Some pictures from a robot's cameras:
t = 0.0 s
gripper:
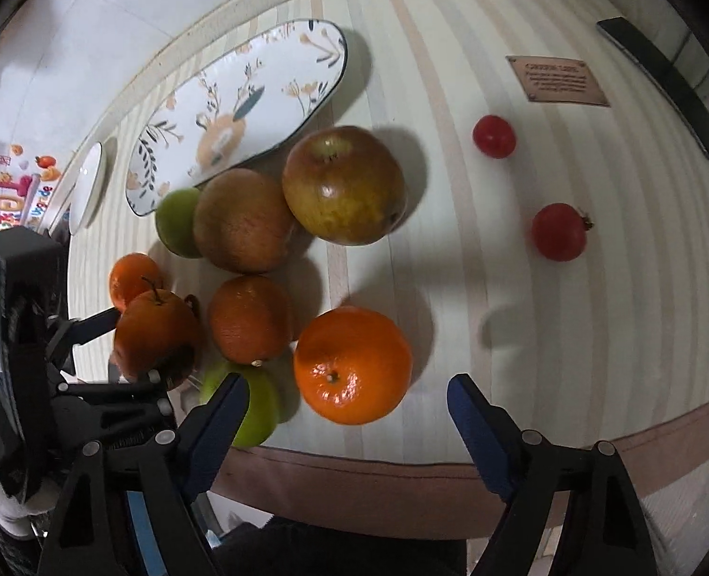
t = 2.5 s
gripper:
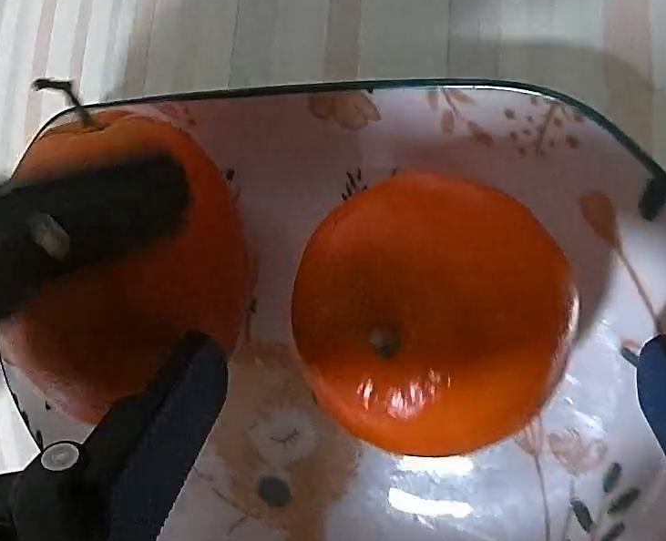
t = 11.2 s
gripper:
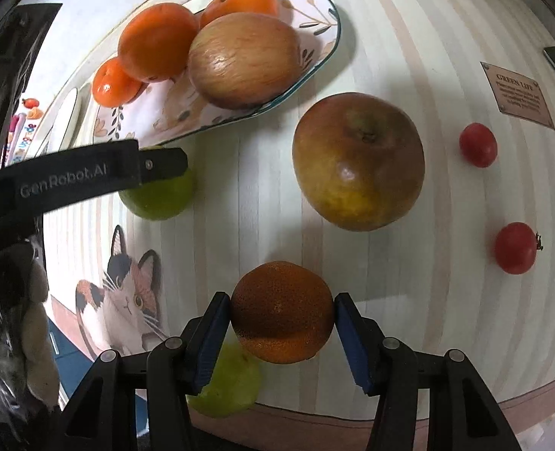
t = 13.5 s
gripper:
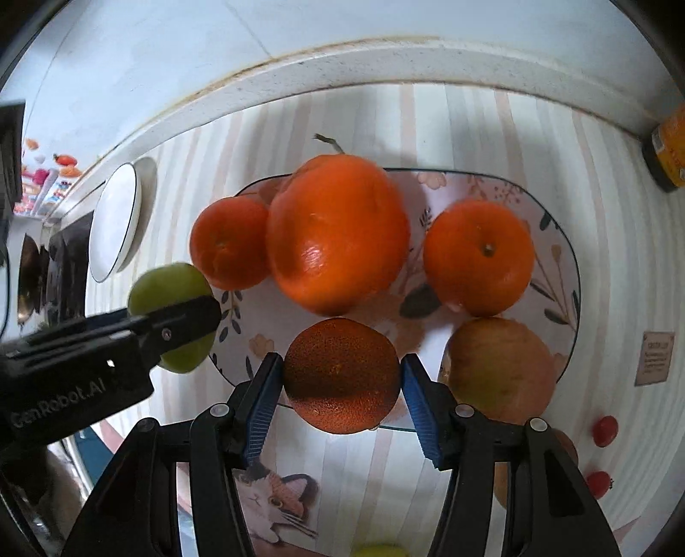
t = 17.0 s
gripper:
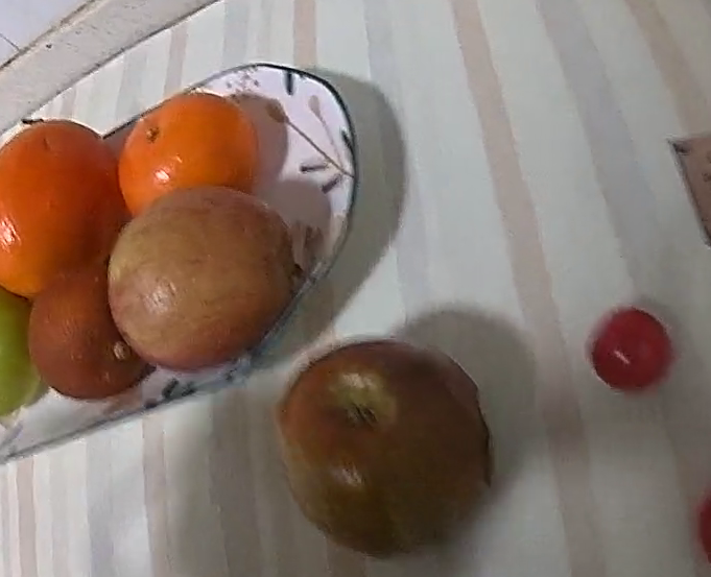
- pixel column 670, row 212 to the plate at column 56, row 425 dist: 27.0 cm
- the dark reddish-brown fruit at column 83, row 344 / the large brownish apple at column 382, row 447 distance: 13.2 cm
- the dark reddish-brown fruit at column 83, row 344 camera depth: 23.1 cm
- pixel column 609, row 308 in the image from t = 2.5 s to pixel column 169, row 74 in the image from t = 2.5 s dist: 17.0 cm
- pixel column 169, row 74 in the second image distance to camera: 19.8 cm
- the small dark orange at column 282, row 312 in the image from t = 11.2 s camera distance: 9.3 cm
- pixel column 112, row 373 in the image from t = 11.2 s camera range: 4.9 cm
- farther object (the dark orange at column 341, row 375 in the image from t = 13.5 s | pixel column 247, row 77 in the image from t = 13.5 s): Pixel column 247, row 77 in the image from t = 13.5 s
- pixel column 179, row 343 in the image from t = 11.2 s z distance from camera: 6.9 cm
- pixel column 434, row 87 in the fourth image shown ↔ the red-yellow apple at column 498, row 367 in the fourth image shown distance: 22.0 cm
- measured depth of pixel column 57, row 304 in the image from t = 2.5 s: 11.1 cm
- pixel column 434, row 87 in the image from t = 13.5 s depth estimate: 16.7 cm
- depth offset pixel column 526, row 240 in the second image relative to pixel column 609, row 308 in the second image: -2.2 cm
